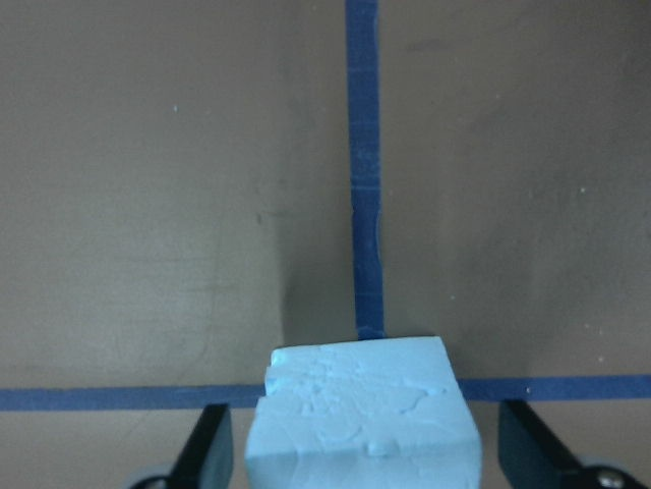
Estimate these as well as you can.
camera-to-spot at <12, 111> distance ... 155 mm
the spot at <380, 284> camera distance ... 166 mm
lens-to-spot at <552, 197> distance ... 156 mm
